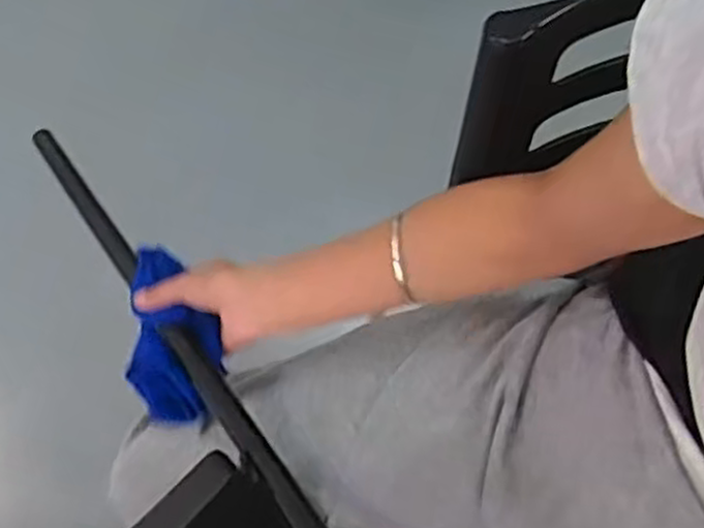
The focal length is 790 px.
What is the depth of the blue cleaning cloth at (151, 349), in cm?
65.2
